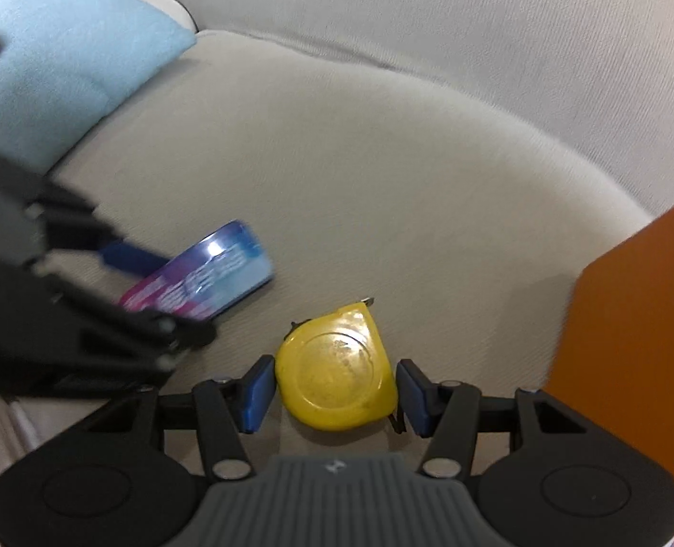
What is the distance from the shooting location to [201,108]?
0.280 meters

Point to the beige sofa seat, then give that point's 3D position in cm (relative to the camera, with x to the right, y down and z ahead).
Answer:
(368,197), at (2.0, -5.0, 23.2)

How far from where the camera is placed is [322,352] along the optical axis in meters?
0.130

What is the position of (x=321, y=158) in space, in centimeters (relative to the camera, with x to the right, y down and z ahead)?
(-1.1, -8.2, 24.5)

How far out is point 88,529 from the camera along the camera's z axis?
3.5cm

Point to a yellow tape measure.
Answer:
[337,369]

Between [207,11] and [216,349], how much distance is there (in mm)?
433

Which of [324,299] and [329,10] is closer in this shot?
[324,299]

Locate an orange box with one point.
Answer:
(639, 336)

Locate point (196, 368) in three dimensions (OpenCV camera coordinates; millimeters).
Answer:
(-81, 54, 189)

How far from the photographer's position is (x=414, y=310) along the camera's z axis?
0.648 ft

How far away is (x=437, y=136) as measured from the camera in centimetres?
25.0

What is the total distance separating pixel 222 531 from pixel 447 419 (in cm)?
5.6

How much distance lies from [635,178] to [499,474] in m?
0.316

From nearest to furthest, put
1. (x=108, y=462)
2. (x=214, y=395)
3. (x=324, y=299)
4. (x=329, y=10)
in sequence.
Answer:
(x=108, y=462)
(x=214, y=395)
(x=324, y=299)
(x=329, y=10)

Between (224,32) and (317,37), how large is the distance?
13.7cm

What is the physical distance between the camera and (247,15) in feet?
1.093

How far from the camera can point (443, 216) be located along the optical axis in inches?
8.76

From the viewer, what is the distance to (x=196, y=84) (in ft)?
0.982

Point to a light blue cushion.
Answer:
(52, 58)

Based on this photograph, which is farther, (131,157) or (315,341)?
(131,157)
